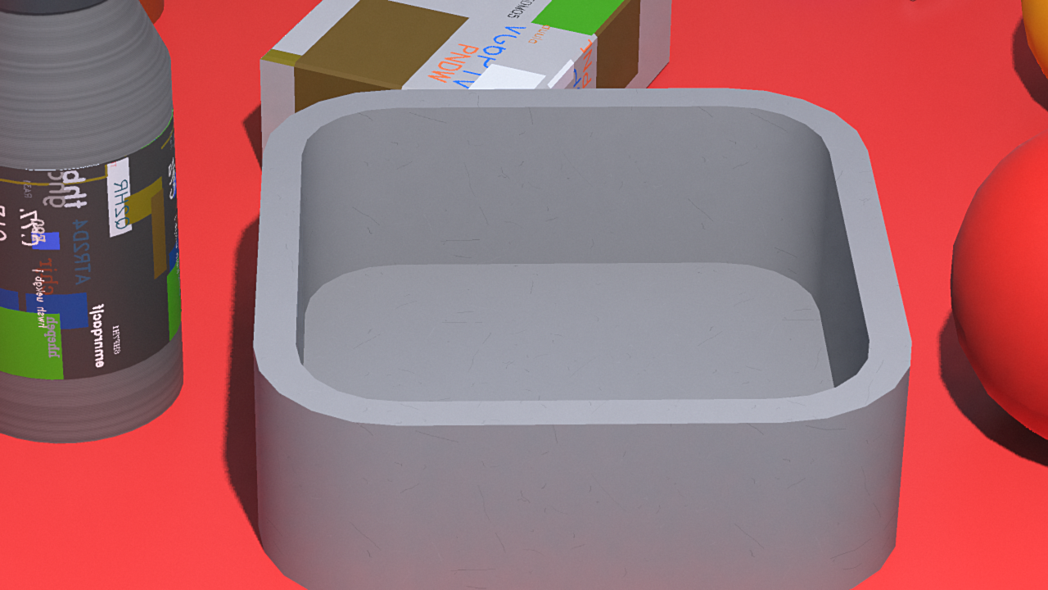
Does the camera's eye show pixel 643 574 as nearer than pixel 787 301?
Yes

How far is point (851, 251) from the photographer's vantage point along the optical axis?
71.9 cm

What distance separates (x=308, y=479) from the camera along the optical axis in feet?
2.223

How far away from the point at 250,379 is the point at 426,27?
4.21 inches

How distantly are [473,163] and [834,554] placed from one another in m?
0.132

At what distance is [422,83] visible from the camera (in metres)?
0.797

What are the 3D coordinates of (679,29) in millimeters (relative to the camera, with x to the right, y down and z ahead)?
(37, -63, 883)

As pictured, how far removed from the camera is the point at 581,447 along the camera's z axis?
2.194 feet

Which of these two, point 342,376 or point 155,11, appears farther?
point 155,11

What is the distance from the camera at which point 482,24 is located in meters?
0.821

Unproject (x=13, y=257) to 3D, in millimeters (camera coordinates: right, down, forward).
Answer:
(-97, -7, 710)

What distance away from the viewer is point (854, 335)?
2.341ft

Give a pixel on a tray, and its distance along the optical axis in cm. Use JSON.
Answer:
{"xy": [575, 306], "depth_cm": 77.1}

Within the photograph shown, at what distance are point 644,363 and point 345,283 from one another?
2.69 inches

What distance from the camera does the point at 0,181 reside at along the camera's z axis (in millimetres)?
701

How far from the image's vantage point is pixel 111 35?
69.7 cm

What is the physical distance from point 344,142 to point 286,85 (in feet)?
0.155

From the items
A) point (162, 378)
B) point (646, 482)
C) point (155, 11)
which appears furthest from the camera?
point (155, 11)
